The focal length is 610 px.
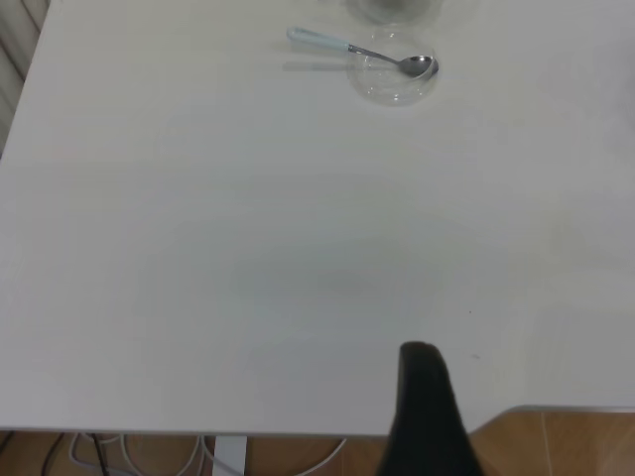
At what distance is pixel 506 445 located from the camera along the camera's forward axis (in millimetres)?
1285

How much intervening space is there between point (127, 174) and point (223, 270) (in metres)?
0.132

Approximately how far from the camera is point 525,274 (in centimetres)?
49.0

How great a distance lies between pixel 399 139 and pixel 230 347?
240 millimetres

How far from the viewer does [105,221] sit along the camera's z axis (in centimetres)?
51.9

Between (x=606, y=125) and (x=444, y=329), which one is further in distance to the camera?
(x=606, y=125)

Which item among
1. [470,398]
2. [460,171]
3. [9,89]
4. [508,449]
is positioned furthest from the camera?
[508,449]

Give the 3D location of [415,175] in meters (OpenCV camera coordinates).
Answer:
(0.080, -0.062, 0.535)

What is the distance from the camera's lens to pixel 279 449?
1335 mm

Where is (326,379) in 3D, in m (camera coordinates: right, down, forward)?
(0.002, 0.101, 0.455)

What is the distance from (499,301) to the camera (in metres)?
0.480

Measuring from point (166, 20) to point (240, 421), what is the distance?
1.350 ft

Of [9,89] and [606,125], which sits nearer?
[606,125]

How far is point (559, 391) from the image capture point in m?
0.448

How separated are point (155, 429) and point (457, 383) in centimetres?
22.3

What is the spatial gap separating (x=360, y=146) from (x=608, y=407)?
0.290 meters

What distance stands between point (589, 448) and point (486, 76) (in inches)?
38.92

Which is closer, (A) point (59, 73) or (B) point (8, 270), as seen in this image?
(B) point (8, 270)

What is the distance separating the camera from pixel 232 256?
50.3 cm

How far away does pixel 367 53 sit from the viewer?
59.6 centimetres

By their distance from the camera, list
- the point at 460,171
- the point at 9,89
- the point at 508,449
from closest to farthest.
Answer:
1. the point at 460,171
2. the point at 9,89
3. the point at 508,449

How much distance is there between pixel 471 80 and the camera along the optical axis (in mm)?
581

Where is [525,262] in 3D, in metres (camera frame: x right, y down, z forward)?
(0.163, 0.014, 0.495)
